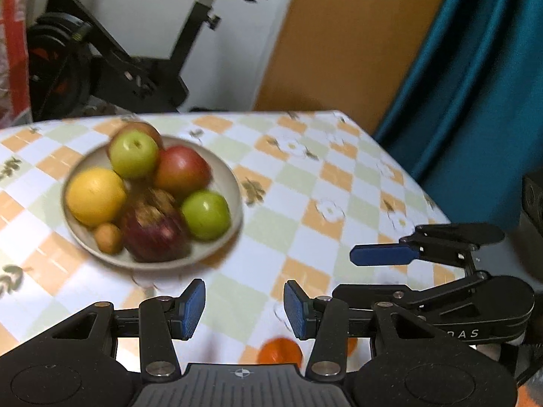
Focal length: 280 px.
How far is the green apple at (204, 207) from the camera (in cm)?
26.3
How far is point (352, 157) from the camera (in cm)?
47.9
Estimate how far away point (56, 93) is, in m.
0.870
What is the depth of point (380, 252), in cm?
20.8
